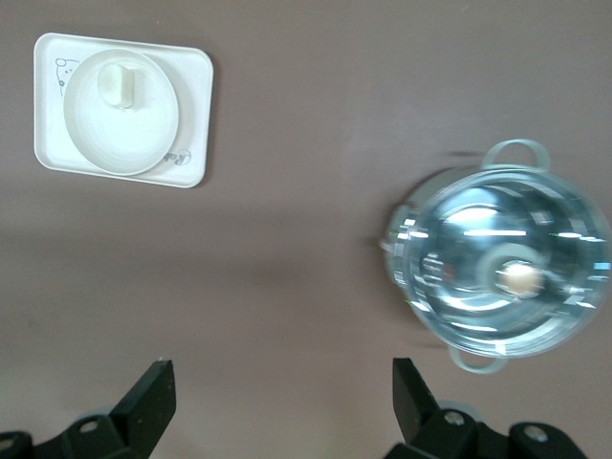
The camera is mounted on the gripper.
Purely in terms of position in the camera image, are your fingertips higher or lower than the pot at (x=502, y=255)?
lower
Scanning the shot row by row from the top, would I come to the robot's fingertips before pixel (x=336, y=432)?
yes
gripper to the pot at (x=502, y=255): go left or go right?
right
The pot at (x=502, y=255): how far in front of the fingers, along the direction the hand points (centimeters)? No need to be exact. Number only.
26
